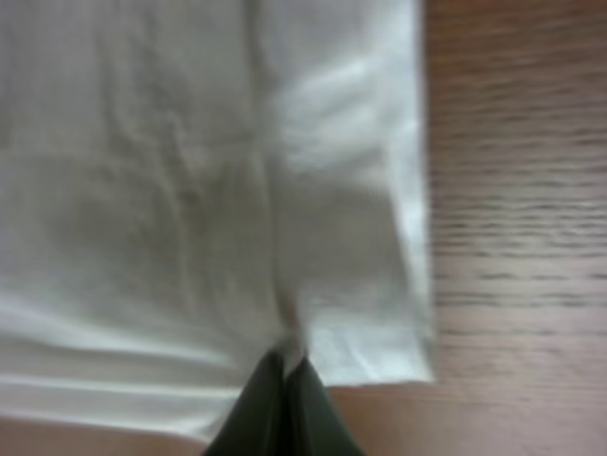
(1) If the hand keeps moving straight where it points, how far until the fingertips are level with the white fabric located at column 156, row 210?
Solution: ~26 millimetres
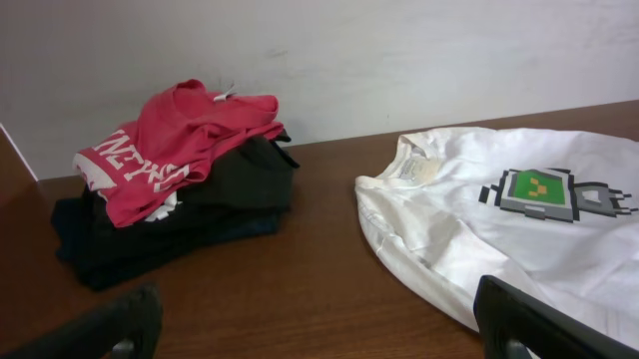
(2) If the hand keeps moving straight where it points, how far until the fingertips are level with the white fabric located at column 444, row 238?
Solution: ~201 millimetres
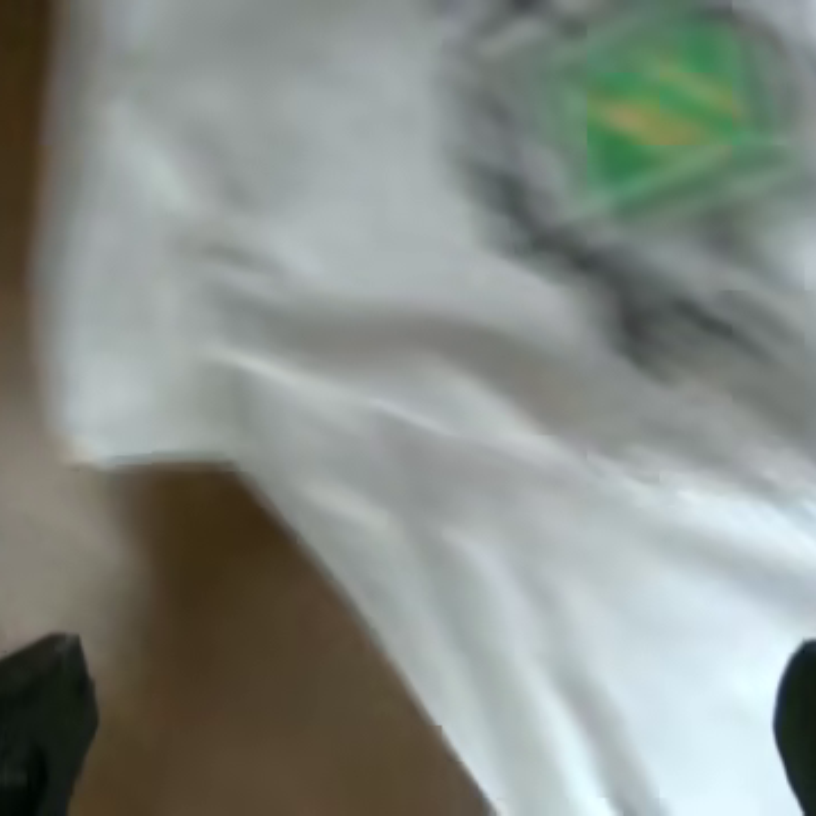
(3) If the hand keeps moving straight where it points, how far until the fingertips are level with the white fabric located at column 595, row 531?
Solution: ~160 millimetres
